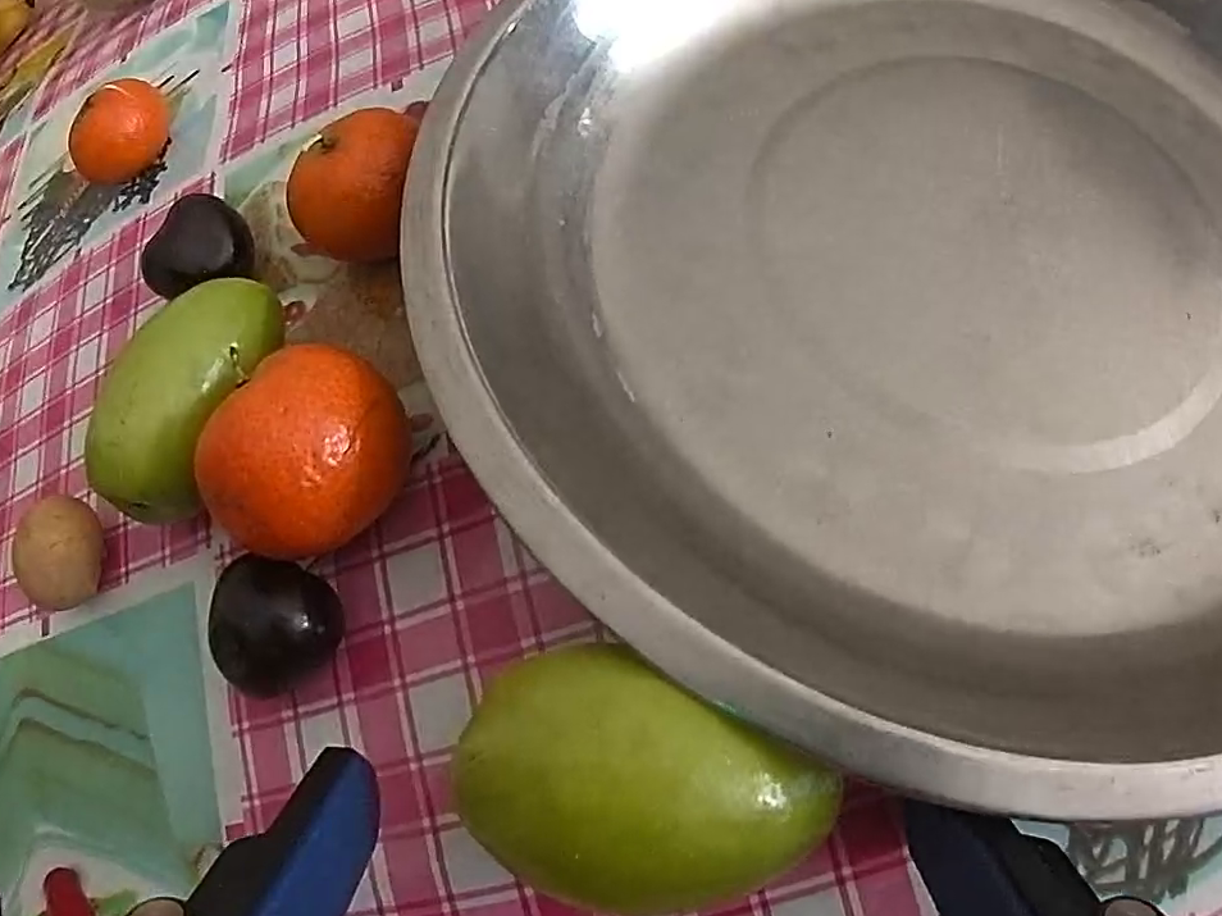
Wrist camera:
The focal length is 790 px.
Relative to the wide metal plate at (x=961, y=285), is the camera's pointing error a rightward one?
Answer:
no
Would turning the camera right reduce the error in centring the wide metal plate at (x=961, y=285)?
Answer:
yes
